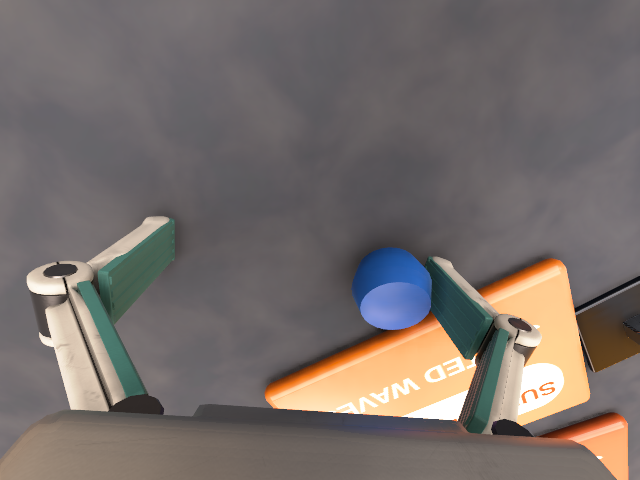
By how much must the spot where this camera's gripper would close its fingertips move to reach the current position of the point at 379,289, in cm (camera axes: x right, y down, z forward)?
(3.8, 1.5, -2.7)

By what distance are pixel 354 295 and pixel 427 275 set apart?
0.040 metres

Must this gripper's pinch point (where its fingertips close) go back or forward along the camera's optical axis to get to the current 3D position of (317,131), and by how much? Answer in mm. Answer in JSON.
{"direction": "back", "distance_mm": 28}

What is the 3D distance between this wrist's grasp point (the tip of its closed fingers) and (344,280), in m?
0.029

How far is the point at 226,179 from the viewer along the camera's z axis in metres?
0.150

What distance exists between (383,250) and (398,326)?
0.137 feet

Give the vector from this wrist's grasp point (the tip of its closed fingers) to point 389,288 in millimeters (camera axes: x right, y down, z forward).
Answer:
(43, 14, -28)

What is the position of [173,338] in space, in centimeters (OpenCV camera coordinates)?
(-9.5, 6.4, 19.0)

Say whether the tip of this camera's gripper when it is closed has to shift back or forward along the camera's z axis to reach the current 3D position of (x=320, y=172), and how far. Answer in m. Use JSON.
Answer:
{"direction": "back", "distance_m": 0.020}

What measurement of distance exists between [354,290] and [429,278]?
40 millimetres

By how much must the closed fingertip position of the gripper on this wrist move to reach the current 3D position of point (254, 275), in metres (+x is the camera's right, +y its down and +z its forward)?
(-0.030, 0.011, 0.003)

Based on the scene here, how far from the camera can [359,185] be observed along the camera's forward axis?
0.156m

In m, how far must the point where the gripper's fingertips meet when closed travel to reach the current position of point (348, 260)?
0.026

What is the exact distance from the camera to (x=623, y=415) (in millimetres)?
256

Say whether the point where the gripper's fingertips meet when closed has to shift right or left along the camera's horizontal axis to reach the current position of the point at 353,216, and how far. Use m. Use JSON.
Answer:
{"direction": "right", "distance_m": 0.027}

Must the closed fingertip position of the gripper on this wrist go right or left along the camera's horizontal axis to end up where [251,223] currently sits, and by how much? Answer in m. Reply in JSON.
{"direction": "left", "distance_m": 0.029}

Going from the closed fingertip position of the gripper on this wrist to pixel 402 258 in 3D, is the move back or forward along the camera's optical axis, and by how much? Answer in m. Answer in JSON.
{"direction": "back", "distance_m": 0.021}

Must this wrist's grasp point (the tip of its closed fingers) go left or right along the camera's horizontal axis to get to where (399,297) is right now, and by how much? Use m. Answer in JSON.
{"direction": "right", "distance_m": 0.048}

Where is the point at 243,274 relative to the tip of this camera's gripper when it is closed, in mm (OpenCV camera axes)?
(-37, 11, 2)

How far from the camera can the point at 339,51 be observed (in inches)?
5.15
